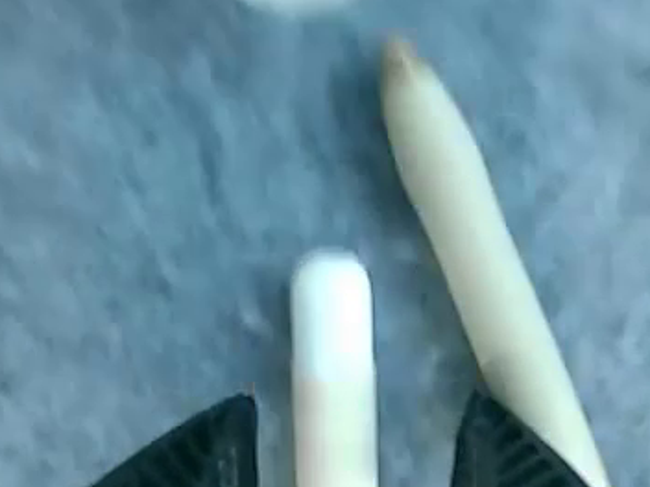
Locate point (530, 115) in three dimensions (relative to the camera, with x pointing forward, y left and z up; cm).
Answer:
(11.5, -2.8, 1.8)

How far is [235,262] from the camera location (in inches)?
4.71

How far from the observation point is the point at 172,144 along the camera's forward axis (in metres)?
0.116

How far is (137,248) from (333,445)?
1.56 inches

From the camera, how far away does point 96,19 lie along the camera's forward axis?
112 mm

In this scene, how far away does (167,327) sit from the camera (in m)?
0.122

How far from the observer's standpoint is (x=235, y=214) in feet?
0.388

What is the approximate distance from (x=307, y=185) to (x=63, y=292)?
1.53 inches

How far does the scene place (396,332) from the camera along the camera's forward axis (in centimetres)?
12.2

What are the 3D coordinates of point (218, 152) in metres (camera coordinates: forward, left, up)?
(0.116, 0.015, 0.013)

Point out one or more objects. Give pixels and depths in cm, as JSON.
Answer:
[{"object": "white pen", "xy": [335, 377], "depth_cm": 11.6}, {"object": "beige pencil", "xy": [484, 266], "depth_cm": 11.5}]

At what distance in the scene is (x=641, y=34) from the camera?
0.370 feet

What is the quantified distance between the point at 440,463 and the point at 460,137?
0.050 meters

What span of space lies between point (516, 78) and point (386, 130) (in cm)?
1.9

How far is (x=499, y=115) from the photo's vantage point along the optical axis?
11.5 cm
